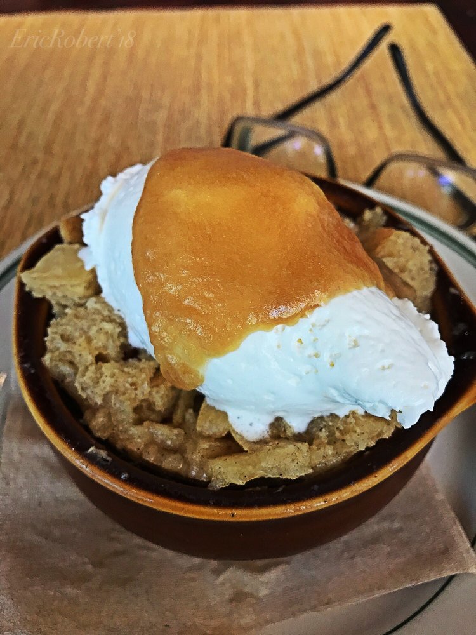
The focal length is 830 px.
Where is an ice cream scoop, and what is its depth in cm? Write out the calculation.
Pixel: (258, 294)
Endpoints: (103, 195), (433, 403)
Size in pixels = sqrt((433 - 103)**2 + (403 - 195)**2) = 390 px
Actual size ~ 9.1 cm
Depth = focal length * actual size / size in pixels = 830 * 9.1 / 390 = 19.4 cm
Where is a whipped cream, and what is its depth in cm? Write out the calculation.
Pixel: (285, 357)
Endpoints: (79, 253), (432, 402)
Size in pixels = sqrt((432 - 79)**2 + (402 - 253)**2) = 383 px
Actual size ~ 8.9 cm
Depth = focal length * actual size / size in pixels = 830 * 8.9 / 383 = 19.3 cm
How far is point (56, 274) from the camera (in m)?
0.230
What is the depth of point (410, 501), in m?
0.231
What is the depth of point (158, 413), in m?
0.212
